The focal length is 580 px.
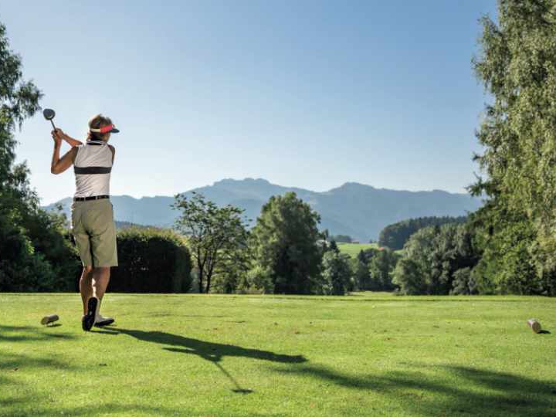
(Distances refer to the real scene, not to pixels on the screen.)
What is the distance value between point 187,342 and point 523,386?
3.55m

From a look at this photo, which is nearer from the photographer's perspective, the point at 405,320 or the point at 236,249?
the point at 405,320

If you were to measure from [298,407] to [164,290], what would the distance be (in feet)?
80.9

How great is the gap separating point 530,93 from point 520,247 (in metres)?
20.1

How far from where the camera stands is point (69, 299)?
1171cm

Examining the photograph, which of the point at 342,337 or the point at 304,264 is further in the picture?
the point at 304,264

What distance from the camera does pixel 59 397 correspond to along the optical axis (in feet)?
13.8

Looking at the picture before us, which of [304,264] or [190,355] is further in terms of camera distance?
[304,264]

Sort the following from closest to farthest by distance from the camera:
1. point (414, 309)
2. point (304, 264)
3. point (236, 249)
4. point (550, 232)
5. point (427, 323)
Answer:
1. point (427, 323)
2. point (414, 309)
3. point (550, 232)
4. point (236, 249)
5. point (304, 264)

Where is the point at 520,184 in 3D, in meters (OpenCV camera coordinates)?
(9.70, -0.97, 23.75)

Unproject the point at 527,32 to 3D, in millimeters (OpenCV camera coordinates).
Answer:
(9526, -6755, 22678)

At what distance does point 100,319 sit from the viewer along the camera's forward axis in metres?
7.59

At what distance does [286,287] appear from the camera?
6637cm

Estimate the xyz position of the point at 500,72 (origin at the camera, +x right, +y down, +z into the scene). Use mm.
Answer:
(10028, -6161, 26742)

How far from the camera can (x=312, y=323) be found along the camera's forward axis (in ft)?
28.8

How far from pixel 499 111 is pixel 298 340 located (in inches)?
900

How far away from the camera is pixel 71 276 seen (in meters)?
27.3

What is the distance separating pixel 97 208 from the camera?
7688mm

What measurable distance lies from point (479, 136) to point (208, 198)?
3193cm

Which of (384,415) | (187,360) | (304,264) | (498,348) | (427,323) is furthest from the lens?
(304,264)

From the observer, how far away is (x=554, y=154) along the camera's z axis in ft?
64.8

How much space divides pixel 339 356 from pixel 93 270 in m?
3.70

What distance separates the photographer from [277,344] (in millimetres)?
6675
